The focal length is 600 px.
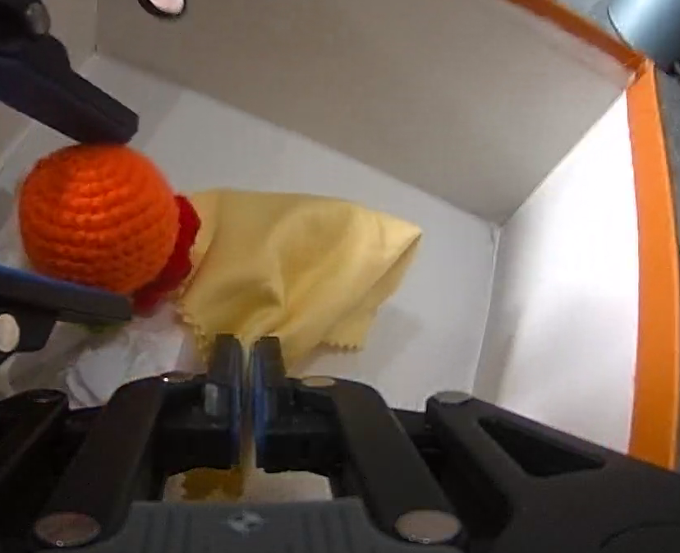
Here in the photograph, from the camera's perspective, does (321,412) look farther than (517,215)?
No

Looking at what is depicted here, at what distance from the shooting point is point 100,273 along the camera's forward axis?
160 millimetres

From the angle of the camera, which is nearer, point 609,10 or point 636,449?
point 636,449

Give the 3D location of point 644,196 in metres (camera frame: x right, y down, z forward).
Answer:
(0.093, -0.021, 0.170)

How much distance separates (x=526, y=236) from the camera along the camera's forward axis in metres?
0.254

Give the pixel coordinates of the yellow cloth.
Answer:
(300,264)

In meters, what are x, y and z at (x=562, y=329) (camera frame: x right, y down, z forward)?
(0.074, 0.018, 0.194)

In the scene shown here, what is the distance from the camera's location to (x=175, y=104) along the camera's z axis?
26.3 centimetres

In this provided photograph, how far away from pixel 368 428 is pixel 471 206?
21.3 centimetres

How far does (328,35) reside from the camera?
0.225m

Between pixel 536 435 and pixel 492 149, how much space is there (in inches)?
7.40

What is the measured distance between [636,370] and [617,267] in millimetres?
39

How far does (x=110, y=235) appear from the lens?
0.157m

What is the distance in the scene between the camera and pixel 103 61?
26.2 centimetres

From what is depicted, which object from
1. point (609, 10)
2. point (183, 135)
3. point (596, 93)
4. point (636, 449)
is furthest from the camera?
point (609, 10)

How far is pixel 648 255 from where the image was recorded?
0.158 m

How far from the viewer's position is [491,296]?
0.268 metres

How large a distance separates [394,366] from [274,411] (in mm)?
145
